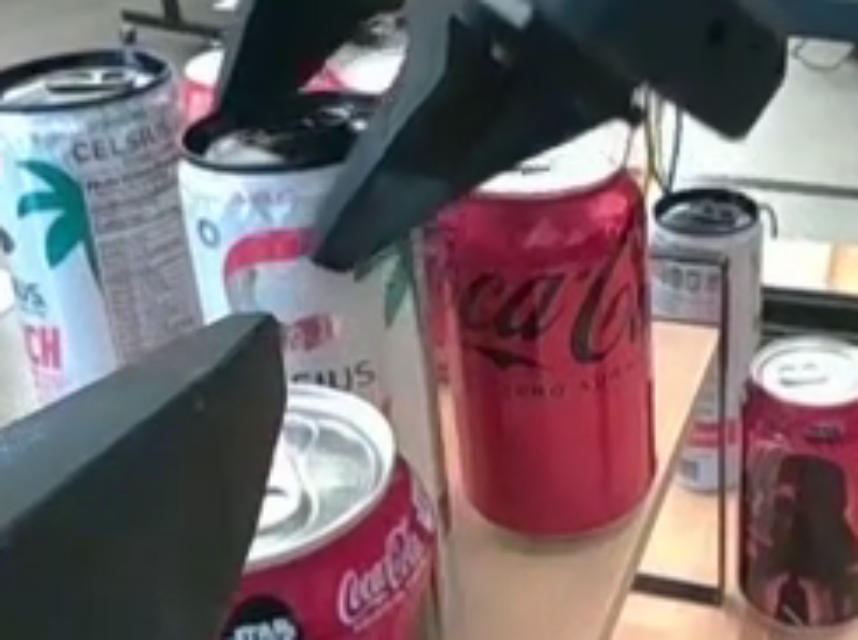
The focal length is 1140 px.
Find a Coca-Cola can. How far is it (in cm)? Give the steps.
Position in the image: (814, 403)
Opposite edges: (808, 628), (818, 341)
Span in the image = sqrt((818 - 808)**2 + (628 - 341)**2) = 287 px
Real span ~ 13.0 cm
Depth = focal length * real span / span in the image = 1140 * 13.0 / 287 = 51.6 cm
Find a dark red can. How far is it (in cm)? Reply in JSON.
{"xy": [534, 257], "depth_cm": 32.5}
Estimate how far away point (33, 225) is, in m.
0.315
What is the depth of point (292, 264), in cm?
26.2
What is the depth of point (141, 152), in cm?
31.8
